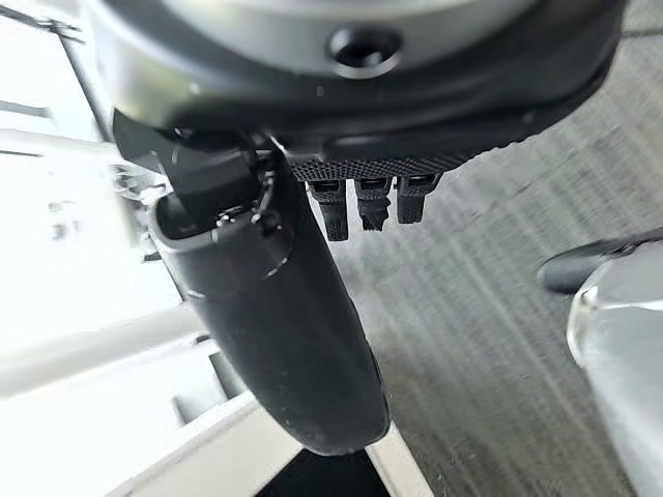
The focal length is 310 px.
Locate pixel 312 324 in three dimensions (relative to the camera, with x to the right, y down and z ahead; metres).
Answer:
(-0.004, 0.014, 0.066)

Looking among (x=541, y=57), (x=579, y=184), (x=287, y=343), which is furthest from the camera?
(x=579, y=184)

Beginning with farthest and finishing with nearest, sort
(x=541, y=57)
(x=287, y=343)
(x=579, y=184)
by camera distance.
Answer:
1. (x=579, y=184)
2. (x=287, y=343)
3. (x=541, y=57)

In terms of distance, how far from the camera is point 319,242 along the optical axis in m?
0.066

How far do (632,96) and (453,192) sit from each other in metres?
0.273

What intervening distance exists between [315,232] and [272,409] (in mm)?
47

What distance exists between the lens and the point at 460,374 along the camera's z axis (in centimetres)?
61.0

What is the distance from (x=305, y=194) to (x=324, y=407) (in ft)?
0.175

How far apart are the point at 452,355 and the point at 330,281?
0.629m

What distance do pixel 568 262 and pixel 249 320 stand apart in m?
0.550

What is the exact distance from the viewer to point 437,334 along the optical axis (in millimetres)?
628

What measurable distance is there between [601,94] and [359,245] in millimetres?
469

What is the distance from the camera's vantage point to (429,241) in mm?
617

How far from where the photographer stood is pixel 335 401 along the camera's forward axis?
0.258 ft

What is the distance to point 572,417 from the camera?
516mm

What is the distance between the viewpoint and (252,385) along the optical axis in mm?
73

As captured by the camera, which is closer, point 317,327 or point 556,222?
point 317,327

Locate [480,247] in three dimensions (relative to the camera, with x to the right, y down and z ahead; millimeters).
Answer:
(277, -18, 567)

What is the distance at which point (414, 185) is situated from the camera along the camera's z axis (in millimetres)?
114

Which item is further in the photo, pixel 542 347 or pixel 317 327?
pixel 542 347

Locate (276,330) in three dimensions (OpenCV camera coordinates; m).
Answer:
(-0.011, 0.015, 0.064)

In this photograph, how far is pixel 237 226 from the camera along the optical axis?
0.054 metres

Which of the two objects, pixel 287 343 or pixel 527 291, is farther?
pixel 527 291
